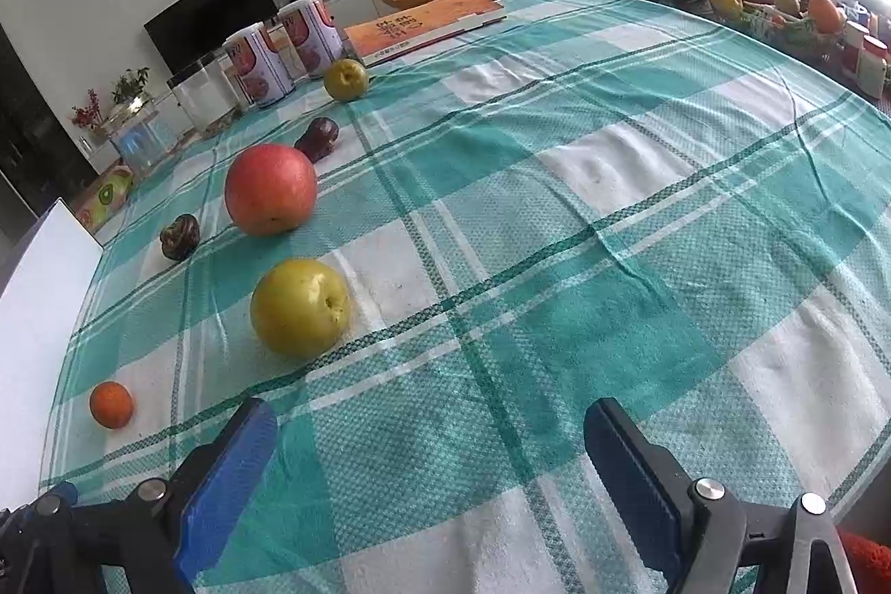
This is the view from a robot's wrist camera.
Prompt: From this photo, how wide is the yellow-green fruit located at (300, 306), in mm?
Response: 50 millimetres

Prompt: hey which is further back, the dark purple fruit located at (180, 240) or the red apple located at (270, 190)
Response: the dark purple fruit

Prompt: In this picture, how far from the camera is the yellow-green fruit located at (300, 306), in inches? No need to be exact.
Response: 7 inches

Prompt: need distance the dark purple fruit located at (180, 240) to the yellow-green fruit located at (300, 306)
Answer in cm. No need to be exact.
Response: 21 centimetres

